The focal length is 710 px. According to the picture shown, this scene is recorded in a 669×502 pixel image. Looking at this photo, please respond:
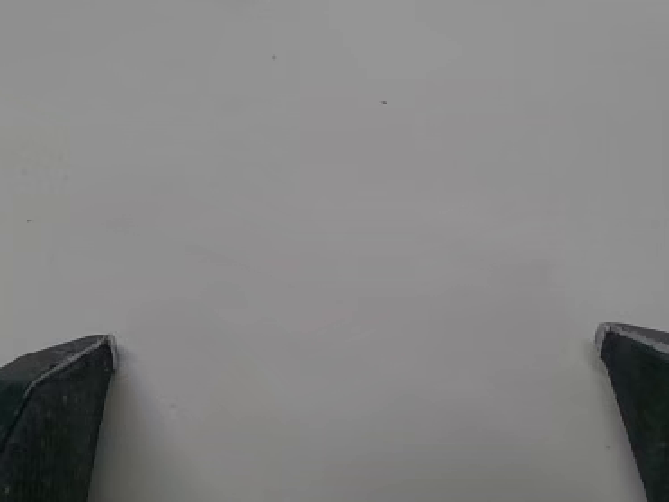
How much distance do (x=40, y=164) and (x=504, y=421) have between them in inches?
3.39

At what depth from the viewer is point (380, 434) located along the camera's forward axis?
9.7 cm

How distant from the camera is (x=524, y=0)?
15.1cm

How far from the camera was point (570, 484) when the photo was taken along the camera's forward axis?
95 mm

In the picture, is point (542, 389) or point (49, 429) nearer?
point (49, 429)

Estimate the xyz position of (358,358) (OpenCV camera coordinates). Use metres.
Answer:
(0.003, 0.016, 0.102)

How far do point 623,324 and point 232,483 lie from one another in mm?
61

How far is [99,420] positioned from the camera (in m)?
0.094

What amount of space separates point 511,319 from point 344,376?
27 mm

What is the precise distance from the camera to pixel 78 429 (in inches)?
3.17

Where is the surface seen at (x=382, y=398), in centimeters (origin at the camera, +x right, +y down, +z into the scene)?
(0.7, 2.1, 10.0)

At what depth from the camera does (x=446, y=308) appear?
0.107 metres

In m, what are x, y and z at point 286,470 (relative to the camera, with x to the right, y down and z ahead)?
(-0.007, 0.030, 0.094)

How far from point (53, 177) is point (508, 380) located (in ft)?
0.264

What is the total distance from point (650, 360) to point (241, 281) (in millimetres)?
58

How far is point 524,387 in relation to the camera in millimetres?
102

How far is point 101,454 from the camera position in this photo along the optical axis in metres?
0.094

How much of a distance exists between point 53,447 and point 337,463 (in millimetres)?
38

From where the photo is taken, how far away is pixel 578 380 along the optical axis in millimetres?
103
